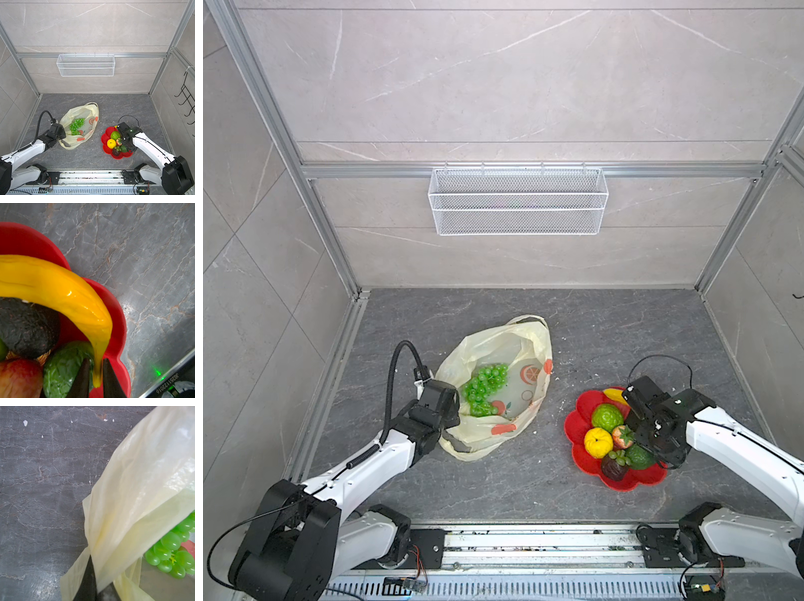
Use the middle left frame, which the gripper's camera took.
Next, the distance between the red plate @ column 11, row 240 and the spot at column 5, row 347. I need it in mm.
95 millimeters.
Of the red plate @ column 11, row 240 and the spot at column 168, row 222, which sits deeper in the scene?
The spot at column 168, row 222.
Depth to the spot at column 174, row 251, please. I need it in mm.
152 millimeters.
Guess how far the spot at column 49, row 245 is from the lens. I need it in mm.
88 millimeters.
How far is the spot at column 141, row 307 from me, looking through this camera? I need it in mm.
160 millimeters.
